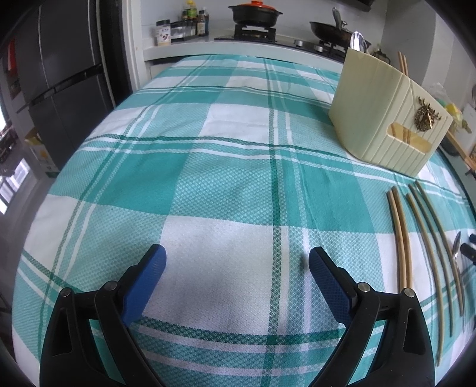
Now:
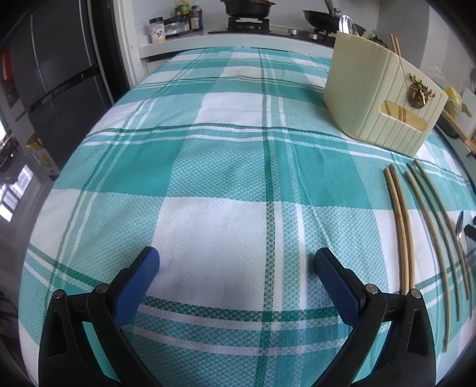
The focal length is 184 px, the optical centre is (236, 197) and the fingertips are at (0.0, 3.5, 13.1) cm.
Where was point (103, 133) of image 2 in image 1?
[103, 139]
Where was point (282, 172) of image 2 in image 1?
[289, 194]
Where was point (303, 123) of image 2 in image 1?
[309, 142]
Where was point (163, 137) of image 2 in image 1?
[166, 149]
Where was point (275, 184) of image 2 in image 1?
[283, 207]
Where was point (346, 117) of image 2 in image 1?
[352, 137]
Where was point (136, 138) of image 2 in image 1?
[137, 147]
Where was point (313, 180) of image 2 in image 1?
[319, 203]
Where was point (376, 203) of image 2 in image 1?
[379, 227]
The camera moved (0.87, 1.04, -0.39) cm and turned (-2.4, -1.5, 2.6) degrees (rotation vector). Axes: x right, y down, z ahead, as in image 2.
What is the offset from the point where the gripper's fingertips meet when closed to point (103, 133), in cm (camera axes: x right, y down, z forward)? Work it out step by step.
In image 1: (103, 139)
Lens distortion: too large to triangulate
Depth ≈ 19.0 cm
Right of the camera ≈ -18.0 cm
Down from the camera ≈ -8.6 cm
Offset = (right, down, depth) - fingertips = (-18.0, -8.6, 19.0) - (0.0, 3.5, 13.1) = (-18.0, -12.1, 5.9) cm
If I closed now, would that point be between the fingertips? no
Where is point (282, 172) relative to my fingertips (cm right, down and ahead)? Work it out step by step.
In image 1: (289, 194)
Lens distortion: small
Corrected for the turn = (289, 194) rotated by (2.4, 1.5, -2.6) degrees = (294, 184)
Shift in x = 294 - 282 = 12 px
Pixels from centre = 294 - 236 = 58 px
Depth = (focal length * move right - pixels from centre * move ahead) / shift = (184 * 0.87 - 58 * (-0.39)) / 12 = (160.08 - (-22.62)) / 12 = 182.7 / 12 = 15.2 cm
Right of the camera = (x - centre x) * depth / focal length = (282 - 236) * 15.2 / 184 = 3.8 cm
Down from the camera = (y - centre y) * depth / focal length = (172 - 197) * 15.2 / 184 = -2.1 cm
Offset = (right, down, depth) - fingertips = (3.8, -2.1, 15.2) - (0.0, 3.5, 13.1) = (3.8, -5.6, 2.1) cm
If I closed now, would that point be between the fingertips? no
